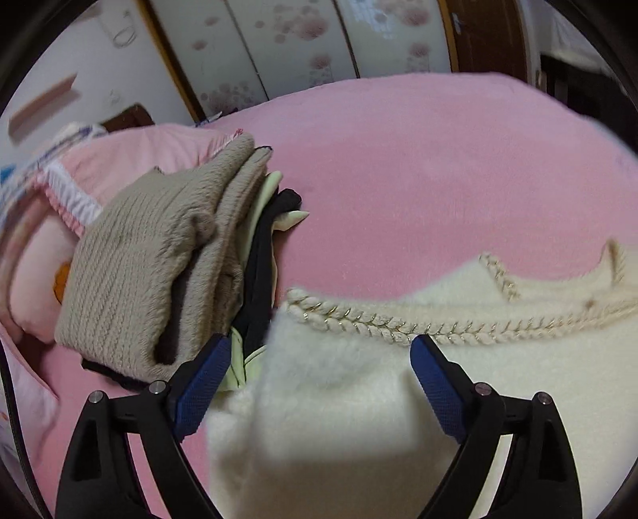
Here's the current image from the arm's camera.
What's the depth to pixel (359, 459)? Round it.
0.11 m
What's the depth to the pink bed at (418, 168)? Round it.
0.28 m
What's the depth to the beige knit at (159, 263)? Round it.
0.14 m
